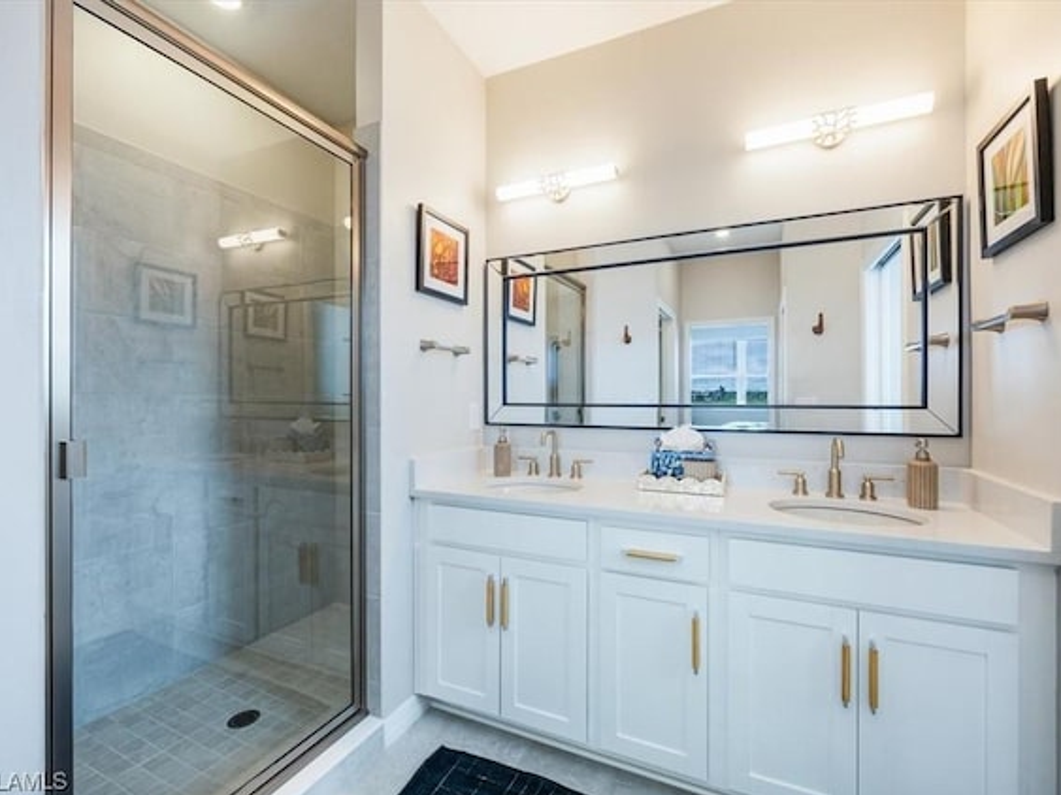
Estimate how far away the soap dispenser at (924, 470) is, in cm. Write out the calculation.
Opposite edges: (922, 438), (922, 509)
Physical span ≈ 22.6 cm
Apparent span = 509 - 438 = 71 px
Focal length ≈ 500 px
Distance from the camera = focal length * physical span / apparent span = 500 * 22.6 / 71 = 159.2 cm
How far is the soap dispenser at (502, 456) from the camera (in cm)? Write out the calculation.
Opposite edges: (502, 429), (502, 477)
Physical span ≈ 21.3 cm
Apparent span = 477 - 429 = 48 px
Distance from the camera = focal length * physical span / apparent span = 500 * 21.3 / 48 = 221.9 cm
